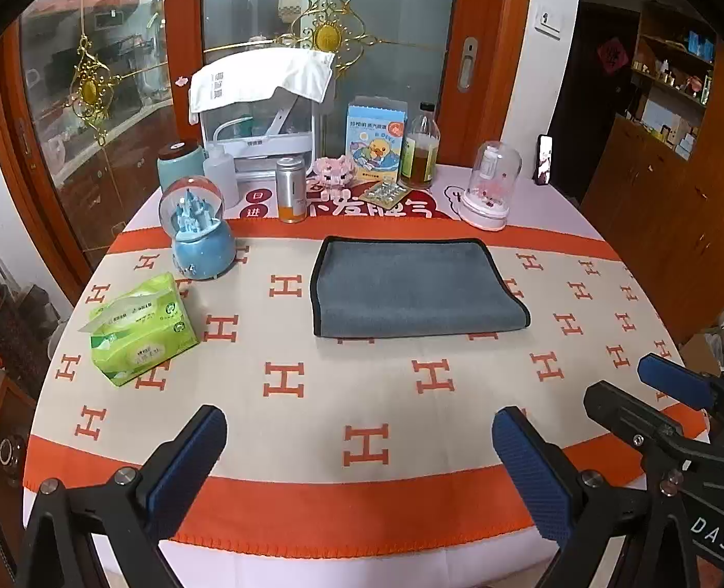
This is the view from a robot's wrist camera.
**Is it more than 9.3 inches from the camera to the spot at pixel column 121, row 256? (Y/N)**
Y

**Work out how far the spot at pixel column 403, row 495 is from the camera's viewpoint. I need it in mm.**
approximately 262 millimetres

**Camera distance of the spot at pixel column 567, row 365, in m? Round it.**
approximately 0.38 metres

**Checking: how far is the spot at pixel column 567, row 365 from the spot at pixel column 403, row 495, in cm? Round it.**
approximately 30 centimetres

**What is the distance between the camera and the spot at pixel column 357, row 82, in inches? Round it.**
approximately 27 inches

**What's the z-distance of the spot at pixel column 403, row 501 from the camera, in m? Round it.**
approximately 0.26 metres

